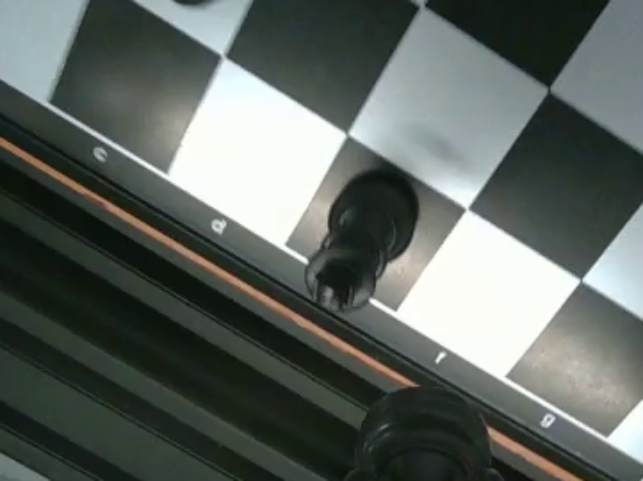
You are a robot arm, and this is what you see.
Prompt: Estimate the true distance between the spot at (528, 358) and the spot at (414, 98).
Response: Straight line: 68 mm.

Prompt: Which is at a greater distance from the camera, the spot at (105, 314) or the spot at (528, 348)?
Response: The spot at (105, 314) is the farther one.

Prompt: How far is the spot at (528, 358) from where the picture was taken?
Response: Its depth is about 165 mm.

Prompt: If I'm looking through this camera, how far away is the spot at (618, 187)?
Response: That's 146 mm.

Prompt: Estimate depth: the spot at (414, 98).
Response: 150 mm.

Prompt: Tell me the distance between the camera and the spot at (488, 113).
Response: About 147 mm.

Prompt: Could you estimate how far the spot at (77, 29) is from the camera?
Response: It's about 163 mm away.

